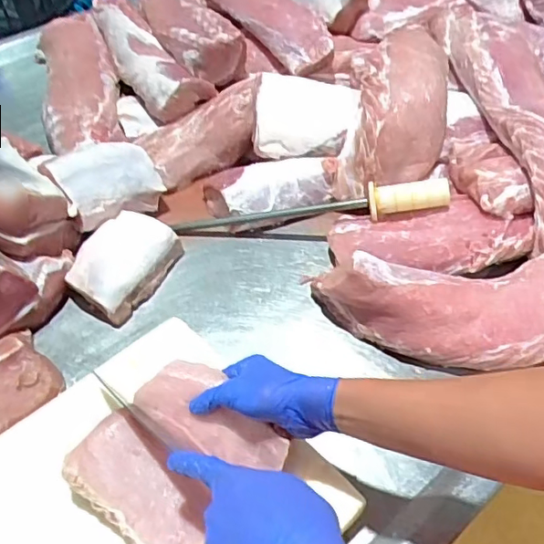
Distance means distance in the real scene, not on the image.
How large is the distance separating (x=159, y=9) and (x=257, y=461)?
0.83 m

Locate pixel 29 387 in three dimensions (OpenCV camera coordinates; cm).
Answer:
(-26.1, 12.4, 61.2)

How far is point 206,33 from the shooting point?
0.91 m

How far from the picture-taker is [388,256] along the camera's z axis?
2.374 ft

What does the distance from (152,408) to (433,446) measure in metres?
0.28

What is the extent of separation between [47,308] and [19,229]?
103 millimetres

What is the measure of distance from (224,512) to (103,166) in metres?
0.55

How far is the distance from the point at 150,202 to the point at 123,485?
420mm

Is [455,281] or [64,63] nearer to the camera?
[455,281]

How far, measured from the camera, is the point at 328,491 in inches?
21.16

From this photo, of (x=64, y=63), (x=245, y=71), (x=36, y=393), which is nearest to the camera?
(x=36, y=393)

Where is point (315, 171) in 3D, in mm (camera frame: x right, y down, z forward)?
(62, -144, 809)

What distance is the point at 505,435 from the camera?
0.39m

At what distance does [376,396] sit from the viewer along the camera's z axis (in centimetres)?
46.0

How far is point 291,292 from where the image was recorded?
0.74m

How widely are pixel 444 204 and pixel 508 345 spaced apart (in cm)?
20.2

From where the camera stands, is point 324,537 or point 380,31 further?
point 380,31

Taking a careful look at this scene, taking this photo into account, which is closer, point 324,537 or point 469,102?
point 324,537

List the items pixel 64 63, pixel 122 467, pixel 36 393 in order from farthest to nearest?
pixel 64 63 → pixel 36 393 → pixel 122 467

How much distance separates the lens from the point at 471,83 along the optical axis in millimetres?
810

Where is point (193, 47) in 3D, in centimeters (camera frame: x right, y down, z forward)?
(-12.4, -35.7, 90.1)

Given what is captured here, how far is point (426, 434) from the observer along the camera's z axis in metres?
0.43

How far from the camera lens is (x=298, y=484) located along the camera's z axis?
0.39 metres
